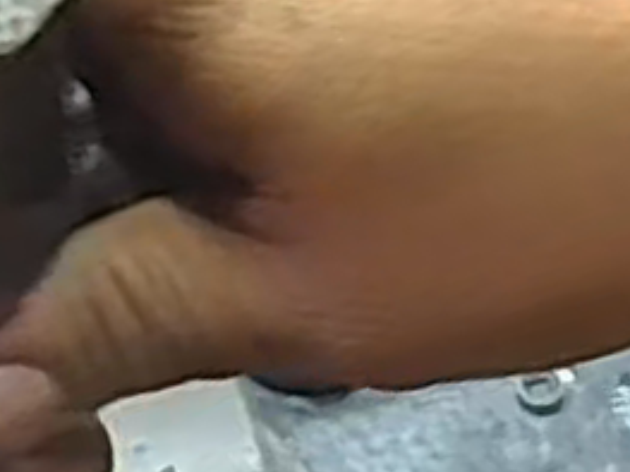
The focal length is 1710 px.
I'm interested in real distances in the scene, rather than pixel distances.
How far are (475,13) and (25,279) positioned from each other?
7.1 cm

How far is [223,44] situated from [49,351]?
0.051 m

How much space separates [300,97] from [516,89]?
0.026m

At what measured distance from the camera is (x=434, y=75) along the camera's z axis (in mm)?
203

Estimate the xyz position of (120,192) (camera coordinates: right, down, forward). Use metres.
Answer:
(-0.027, -0.006, 0.235)

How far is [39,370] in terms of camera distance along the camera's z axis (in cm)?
23.2

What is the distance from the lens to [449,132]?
0.673ft

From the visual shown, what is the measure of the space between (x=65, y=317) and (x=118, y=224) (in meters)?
0.014

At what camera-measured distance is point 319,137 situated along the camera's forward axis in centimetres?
20.7

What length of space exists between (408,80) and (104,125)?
50mm

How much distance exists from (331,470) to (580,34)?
62.7 cm

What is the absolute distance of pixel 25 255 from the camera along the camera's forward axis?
228 millimetres

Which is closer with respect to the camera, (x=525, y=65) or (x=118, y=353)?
(x=525, y=65)

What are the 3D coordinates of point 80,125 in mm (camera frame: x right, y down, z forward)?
(-32, -15, 232)

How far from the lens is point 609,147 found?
0.204m

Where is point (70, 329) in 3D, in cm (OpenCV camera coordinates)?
(-3.3, 1.3, 22.9)

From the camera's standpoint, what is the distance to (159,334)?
0.745ft

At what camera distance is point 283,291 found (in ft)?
0.722

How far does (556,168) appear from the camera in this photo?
8.11 inches
